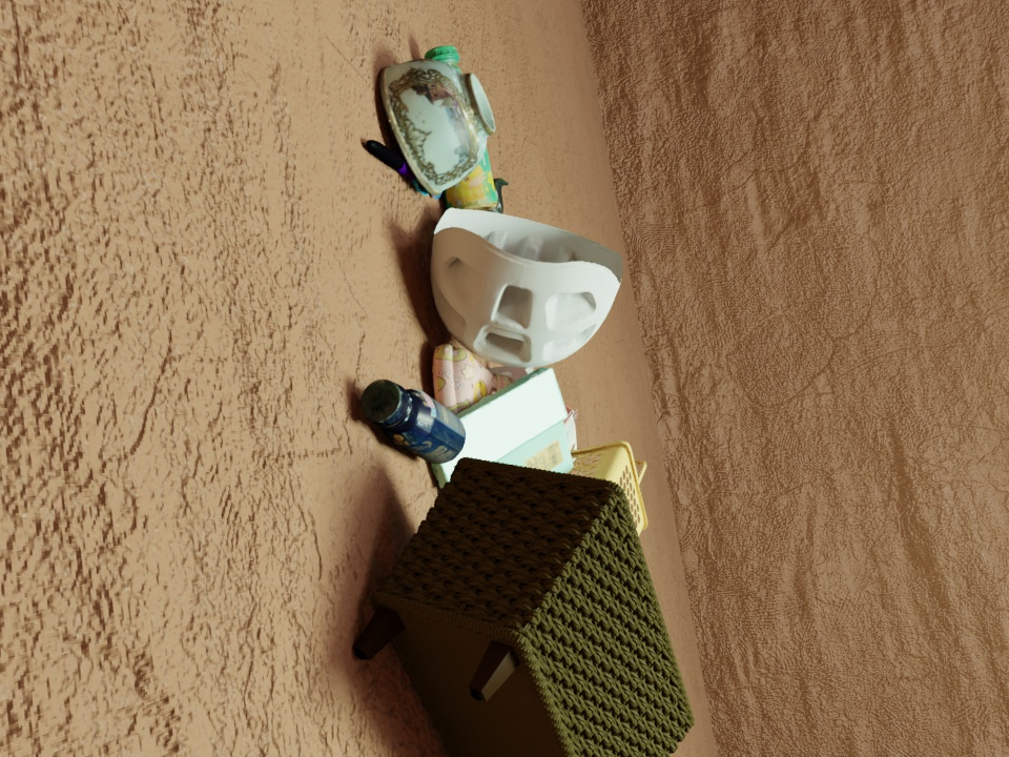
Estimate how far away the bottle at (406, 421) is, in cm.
91.4
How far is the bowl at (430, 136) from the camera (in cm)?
112.3
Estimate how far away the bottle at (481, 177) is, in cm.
124.3
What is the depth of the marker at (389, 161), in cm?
106.0
